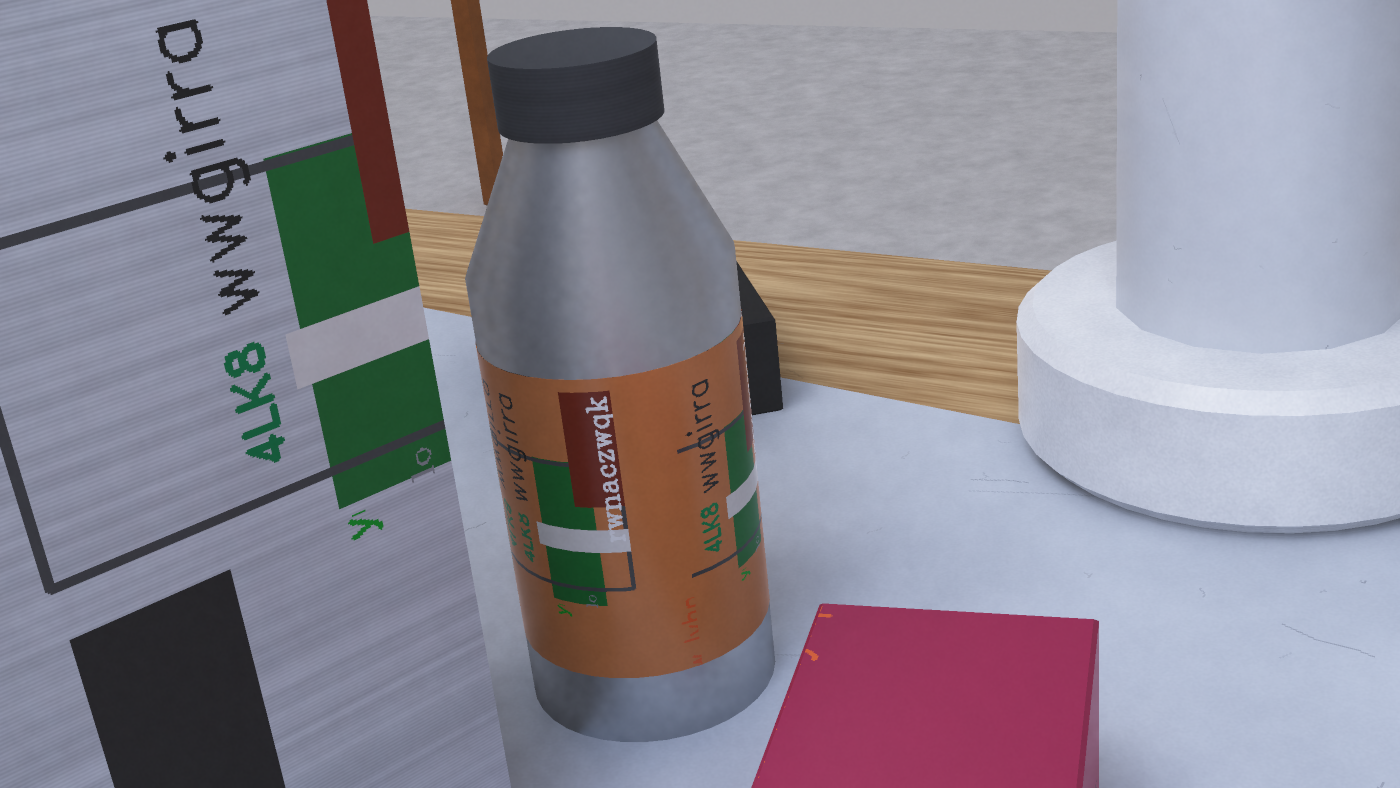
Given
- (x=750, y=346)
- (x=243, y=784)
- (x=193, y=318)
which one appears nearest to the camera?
(x=193, y=318)

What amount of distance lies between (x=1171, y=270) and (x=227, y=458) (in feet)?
0.754

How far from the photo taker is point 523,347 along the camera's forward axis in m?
0.291

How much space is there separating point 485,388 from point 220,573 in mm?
83

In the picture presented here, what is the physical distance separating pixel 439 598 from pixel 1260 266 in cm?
20.3

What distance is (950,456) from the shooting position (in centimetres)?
41.8

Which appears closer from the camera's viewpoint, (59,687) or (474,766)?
(59,687)

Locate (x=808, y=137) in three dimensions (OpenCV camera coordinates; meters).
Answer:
(0.267, -0.631, 4.067)

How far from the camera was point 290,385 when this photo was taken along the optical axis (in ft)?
0.771

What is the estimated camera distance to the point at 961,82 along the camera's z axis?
439.4 cm

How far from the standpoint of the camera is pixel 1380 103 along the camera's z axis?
351mm

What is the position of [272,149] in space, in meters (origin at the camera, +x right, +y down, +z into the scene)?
(-0.058, -0.033, 0.224)

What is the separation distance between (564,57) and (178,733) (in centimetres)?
12.7

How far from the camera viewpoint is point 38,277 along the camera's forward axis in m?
0.207

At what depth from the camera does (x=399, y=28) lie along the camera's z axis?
5.830 m

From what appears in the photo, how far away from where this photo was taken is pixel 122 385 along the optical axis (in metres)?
0.218

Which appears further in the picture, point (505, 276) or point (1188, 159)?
point (1188, 159)
